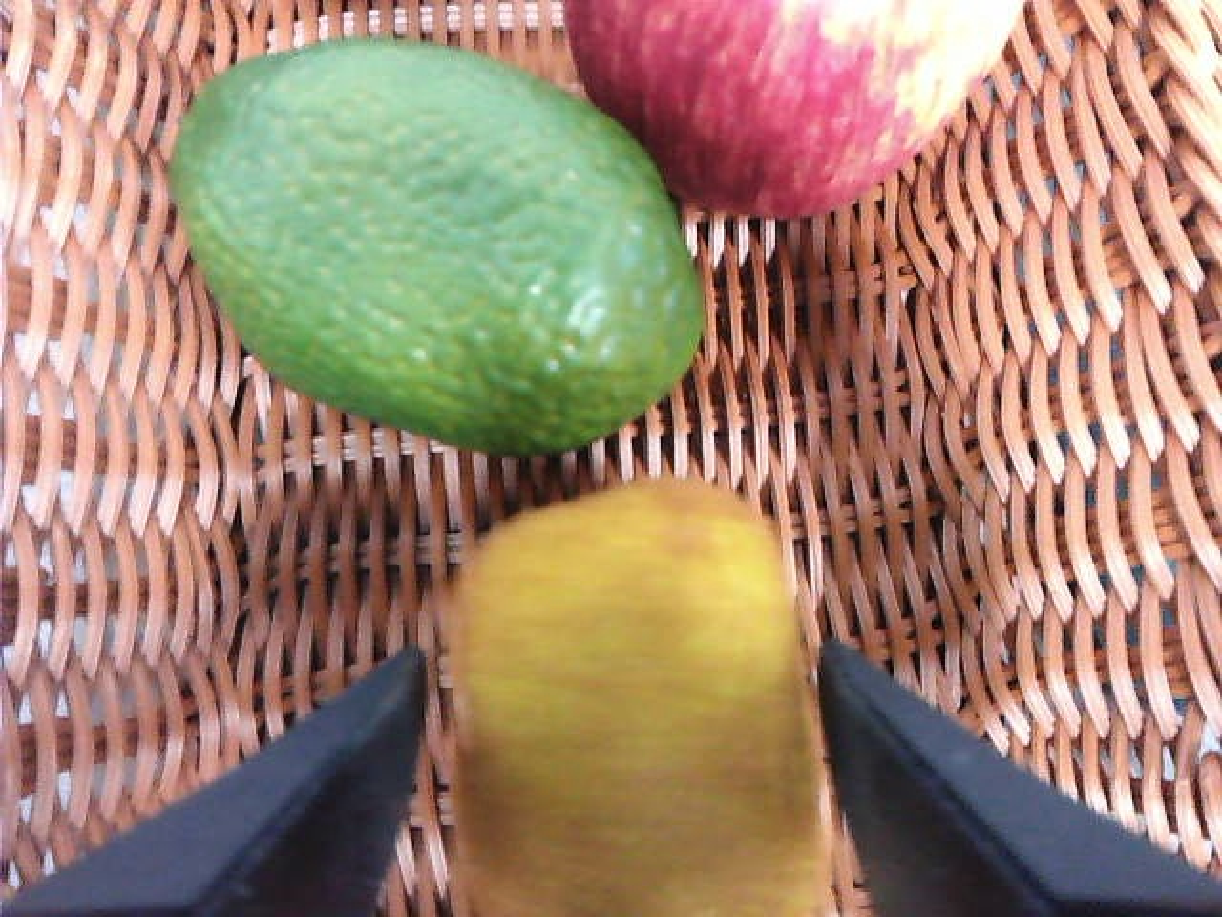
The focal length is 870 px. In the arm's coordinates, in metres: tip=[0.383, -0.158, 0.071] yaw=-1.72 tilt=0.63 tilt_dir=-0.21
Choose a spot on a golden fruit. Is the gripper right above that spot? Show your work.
Golden fruit: pixel (631, 698)
Where the gripper would land: (632, 668)
Gap right in the picture: about 0.000 m
Gap up in the picture: about -0.004 m
Picture right, in the arm's axes = (cos(yaw), sin(yaw)) = (cos(-1.72), sin(-1.72)) = (-0.149, -0.989)
Picture up, in the arm's axes = (-sin(yaw), cos(yaw)) = (0.989, -0.149)
Move = gap right * picture right + gap up * picture up = 0.000 * (-0.149, -0.989) + (-0.004) * (0.989, -0.149) = (-0.004, 0.001) m
Target = tip + move = (0.383, -0.158) + (-0.004, 0.001) = (0.379, -0.157) m
Distance to move = sqrt((-0.004)^2 + 0.001^2) = 0.004 m
Lined up (within 0.02 m)? 0.004 < 0.02, so yes
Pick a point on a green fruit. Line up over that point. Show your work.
Green fruit: pixel (430, 237)
Where the gripper would land: (632, 668)
Gap right in the picture: about -0.028 m
Gap up in the picture: about 0.056 m
Picture right, in the arm's axes = (cos(yaw), sin(yaw)) = (cos(-1.72), sin(-1.72)) = (-0.149, -0.989)
Picture up, in the arm's axes = (-sin(yaw), cos(yaw)) = (0.989, -0.149)
Move = gap right * picture right + gap up * picture up = -0.028 * (-0.149, -0.989) + 0.056 * (0.989, -0.149) = (0.060, 0.019) m
Target = tip + move = (0.383, -0.158) + (0.060, 0.019) = (0.443, -0.139) m
Distance to move = sqrt(0.060^2 + 0.019^2) = 0.063 m
Lined up to begin with (within 0.02 m)? 0.063 >= 0.02, so no
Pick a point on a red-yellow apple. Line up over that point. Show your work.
Red-yellow apple: pixel (783, 86)
Where the gripper would land: (632, 668)
Gap right in the picture: about 0.021 m
Gap up in the picture: about 0.077 m
Picture right, in the arm's axes = (cos(yaw), sin(yaw)) = (cos(-1.72), sin(-1.72)) = (-0.149, -0.989)
Picture up, in the arm's axes = (-sin(yaw), cos(yaw)) = (0.989, -0.149)
Move = gap right * picture right + gap up * picture up = 0.021 * (-0.149, -0.989) + 0.077 * (0.989, -0.149) = (0.073, -0.032) m
Target = tip + move = (0.383, -0.158) + (0.073, -0.032) = (0.456, -0.190) m
Distance to move = sqrt(0.073^2 + (-0.032)^2) = 0.080 m
Lined up to begin with (within 0.02 m)? 0.080 >= 0.02, so no
